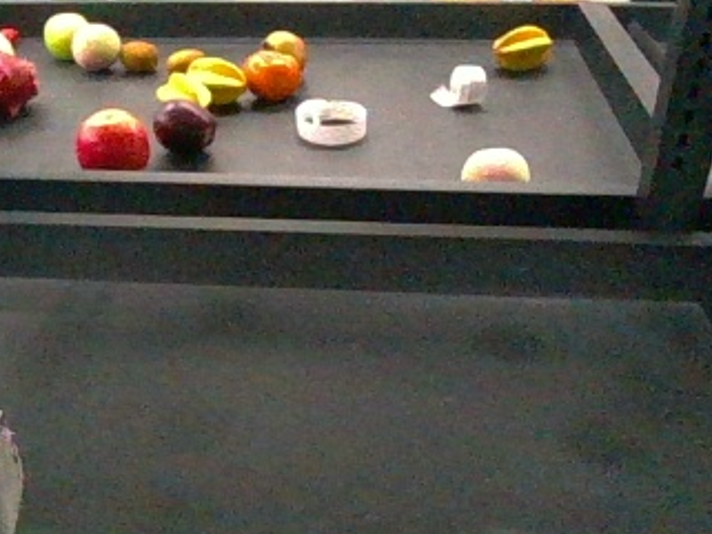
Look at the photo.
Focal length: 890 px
Input: Please report how much more distance separates the camera from the spot at <564, 96> than from the spot at <666, 340>. In centimeters, please. Tell me briefly.
Output: Estimated 50.2cm.
Input: Estimate the true distance between the spot at <666, 340> and the spot at <704, 306>. In centimeters, please. Tell me briefly.
Output: Somewhere around 6.8cm.
Input: Depth check: which is nearer the camera, the spot at <704, 306> or the spot at <240, 74>? Tell me briefly.
Output: That would be the spot at <704, 306>.
Input: Estimate the camera's range to the spot at <420, 351>. In centimeters, please. Tell me briefly.
Output: Roughly 84.3cm.
Input: What distance is the spot at <708, 60> from the camera at (centimeters)? Tell me briefly.
Output: 82.1cm from the camera.
Input: From the camera, how far is the spot at <72, 306> (centimeters)? Tell me briefly.
Output: Roughly 88.6cm from the viewpoint.
